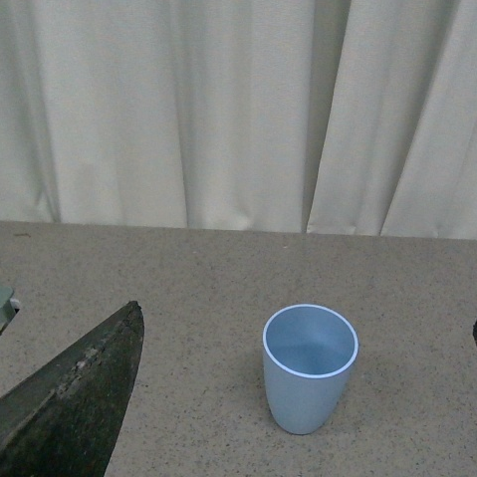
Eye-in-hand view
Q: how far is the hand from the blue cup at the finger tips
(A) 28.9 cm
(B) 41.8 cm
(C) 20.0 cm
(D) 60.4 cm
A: A
